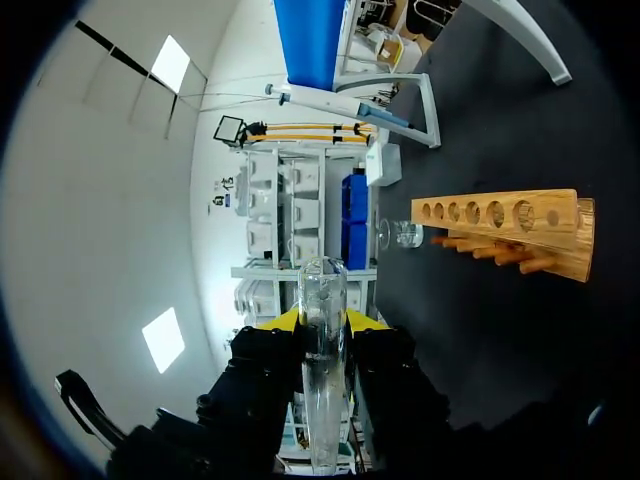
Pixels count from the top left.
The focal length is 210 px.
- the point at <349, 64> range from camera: 214 cm
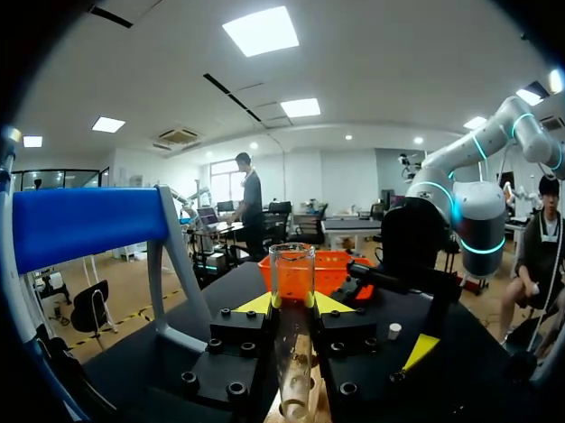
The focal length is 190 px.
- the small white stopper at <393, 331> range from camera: 24 cm
